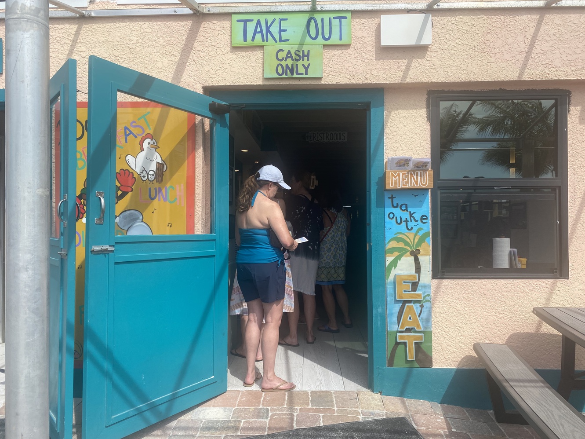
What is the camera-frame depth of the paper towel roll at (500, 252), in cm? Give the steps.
Edges: (501, 237), (501, 268)
True span parallel to the image plane ≈ 24.3 cm
Span in pixels = 268 - 237 = 31 px
Focal length ≈ 410 px
Depth = focal length × true span / span in pixels = 410 × 24.3 / 31 = 321.4 cm
